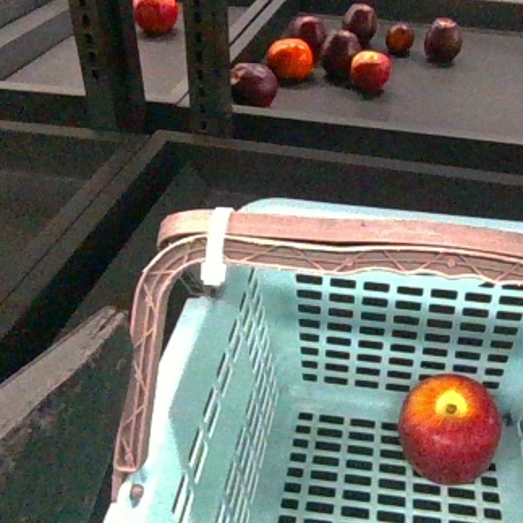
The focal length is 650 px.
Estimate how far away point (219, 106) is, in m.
0.886
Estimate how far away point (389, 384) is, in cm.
58.0
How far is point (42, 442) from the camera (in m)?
0.075
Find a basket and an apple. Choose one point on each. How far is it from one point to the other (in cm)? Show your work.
Basket: at (348, 334), depth ≈ 56.1 cm
Apple: at (449, 426), depth ≈ 50.3 cm
Difference across the image ≈ 9.7 cm
Depth difference = 56.1 - 50.3 = 5.8 cm
Total distance = √(difference across the image² + depth difference²) = √(9.7² + 5.8²) = 11.3 cm
